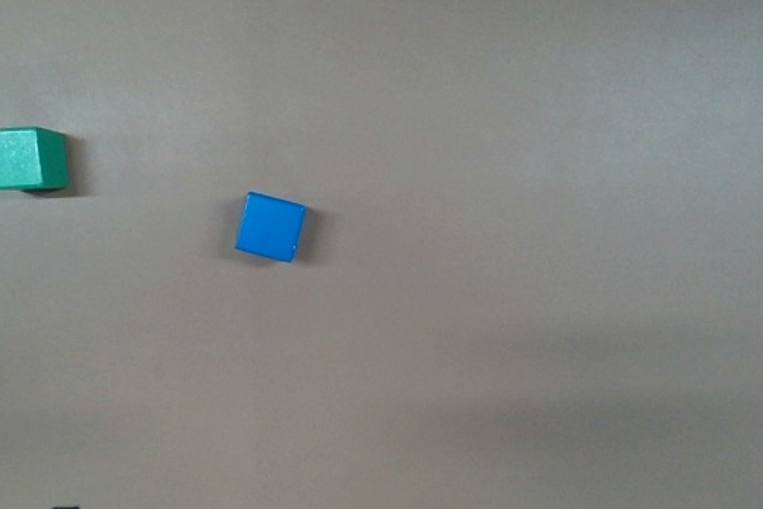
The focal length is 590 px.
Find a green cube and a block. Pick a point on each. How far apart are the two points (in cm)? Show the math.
Green cube: pixel (25, 156), depth ~ 49.3 cm
Block: pixel (271, 221), depth ~ 47.8 cm
Gap in the image plane ~ 21.7 cm
Depth gap = 49.3 - 47.8 = 1.5 cm
Straight-line distance = sqrt(gap in the image plane**2 + depth gap**2) = sqrt(21.7**2 + 1.5**2) = 21.8 cm
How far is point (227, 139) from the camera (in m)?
0.532
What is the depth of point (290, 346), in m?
0.563
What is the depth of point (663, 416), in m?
0.555
